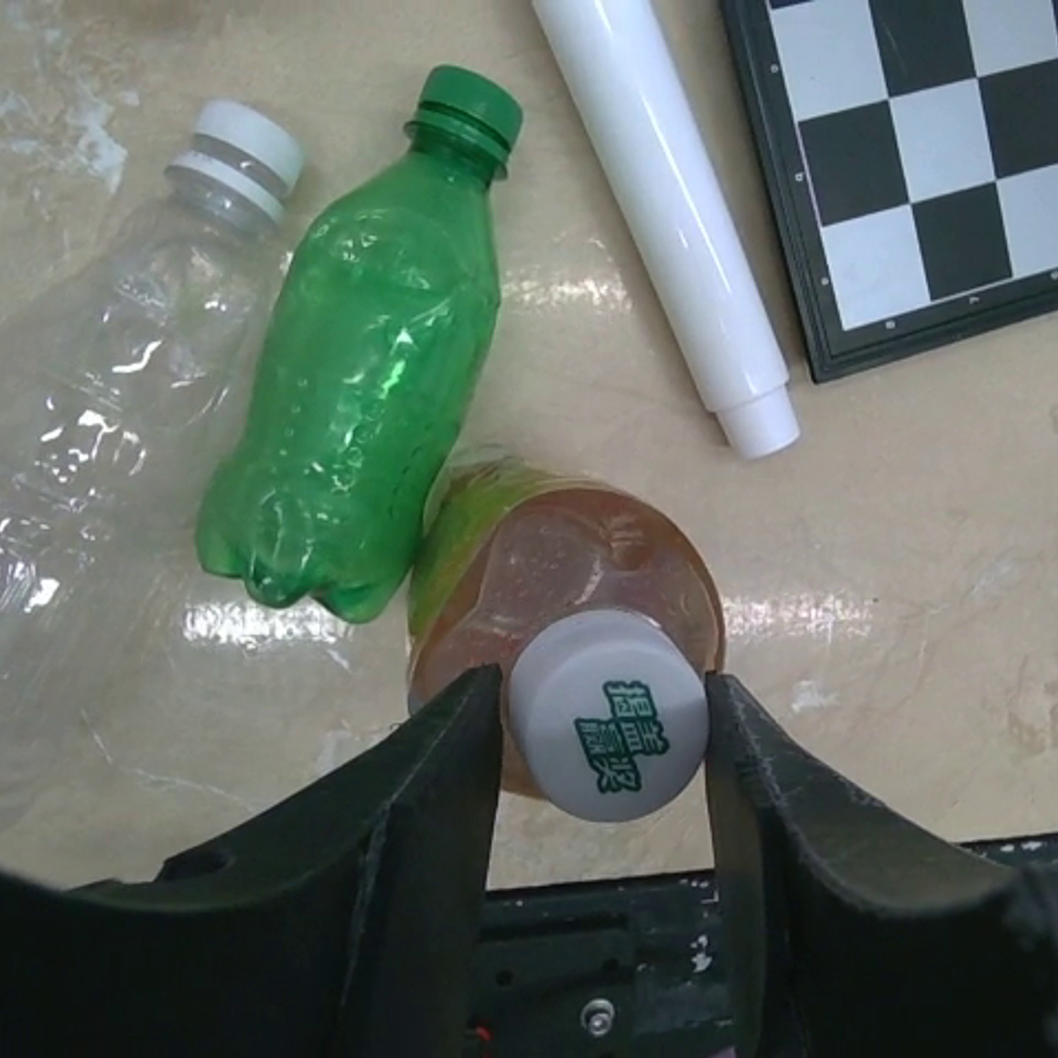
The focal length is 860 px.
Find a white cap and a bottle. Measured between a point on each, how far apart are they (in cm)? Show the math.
White cap: pixel (607, 704), depth ≈ 12.9 cm
Bottle: pixel (386, 307), depth ≈ 23.6 cm
Difference in the image plane ≈ 11.0 cm
Depth difference = 23.6 − 12.9 = 10.7 cm
Total distance = √(difference in the image plane² + depth difference²) = √(11.0² + 10.7²) = 15.3 cm
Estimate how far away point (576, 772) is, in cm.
12.9
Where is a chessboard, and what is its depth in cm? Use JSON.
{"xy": [984, 164], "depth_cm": 30.4}
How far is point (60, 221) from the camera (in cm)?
25.7
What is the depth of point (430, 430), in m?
0.251
